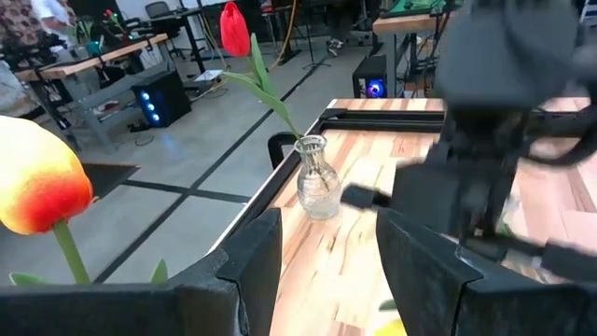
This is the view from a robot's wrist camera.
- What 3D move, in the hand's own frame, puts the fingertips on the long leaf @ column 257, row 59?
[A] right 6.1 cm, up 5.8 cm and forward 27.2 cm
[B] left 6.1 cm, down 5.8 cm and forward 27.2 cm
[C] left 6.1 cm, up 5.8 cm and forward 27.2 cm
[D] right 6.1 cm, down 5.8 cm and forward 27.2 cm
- [C]
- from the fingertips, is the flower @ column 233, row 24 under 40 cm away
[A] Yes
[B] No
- [A]
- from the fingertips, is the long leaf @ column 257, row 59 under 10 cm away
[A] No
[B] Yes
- [A]
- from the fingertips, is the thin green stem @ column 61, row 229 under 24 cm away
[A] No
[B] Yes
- [B]
